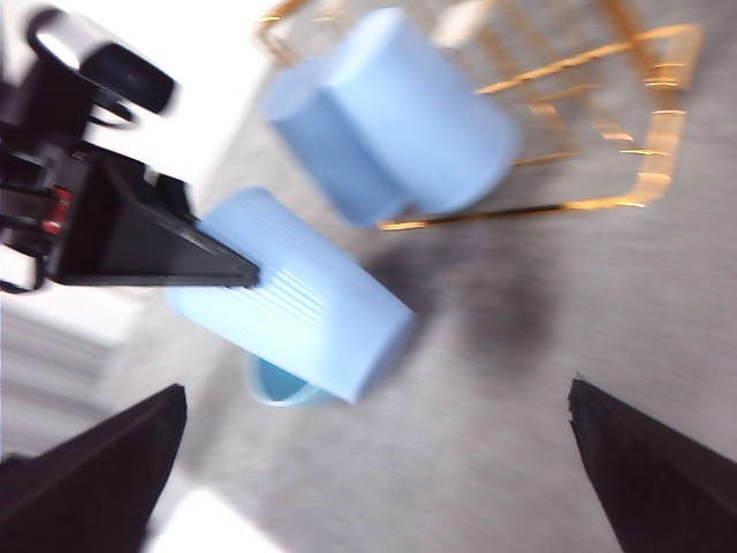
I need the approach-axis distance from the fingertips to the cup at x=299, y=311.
11.7cm.
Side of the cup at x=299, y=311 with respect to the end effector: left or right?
Left.
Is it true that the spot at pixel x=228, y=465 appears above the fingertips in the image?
No.
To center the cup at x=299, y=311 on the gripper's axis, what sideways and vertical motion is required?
Left: 3.7cm, down: 3.2cm.
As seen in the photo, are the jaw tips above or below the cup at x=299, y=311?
Below.
